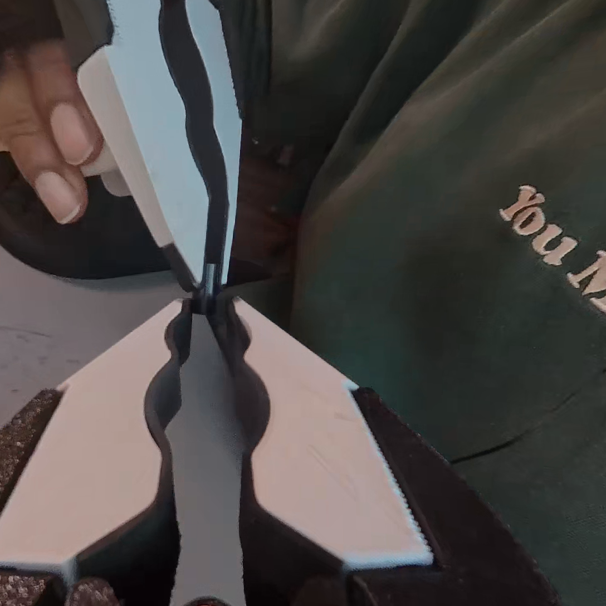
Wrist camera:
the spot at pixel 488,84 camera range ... 252 mm
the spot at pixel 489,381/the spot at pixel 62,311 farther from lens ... the spot at pixel 62,311
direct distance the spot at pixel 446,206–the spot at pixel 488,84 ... 65 mm
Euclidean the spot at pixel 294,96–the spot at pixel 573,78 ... 189 mm
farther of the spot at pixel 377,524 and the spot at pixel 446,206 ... the spot at pixel 446,206
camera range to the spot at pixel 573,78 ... 235 mm
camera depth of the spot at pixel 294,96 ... 365 mm
